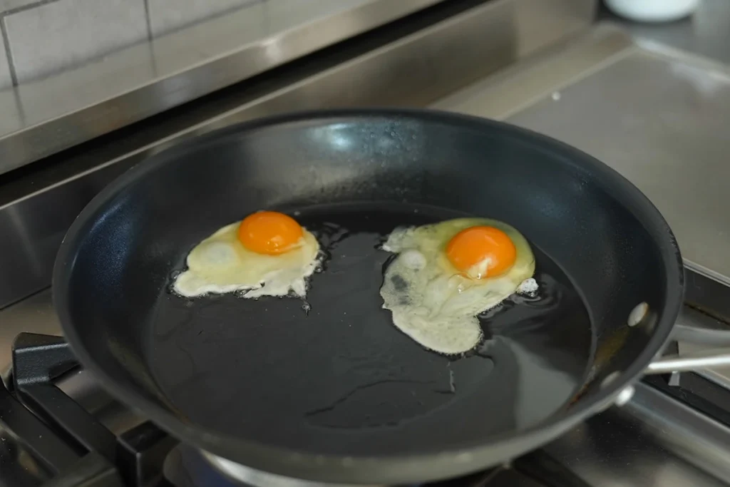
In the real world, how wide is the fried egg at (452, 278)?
Approximately 3.0 inches.
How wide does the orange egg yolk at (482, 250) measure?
Approximately 1.4 inches.
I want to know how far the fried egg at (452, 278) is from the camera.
Approximately 25.6 inches.
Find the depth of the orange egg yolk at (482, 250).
Approximately 25.5 inches.
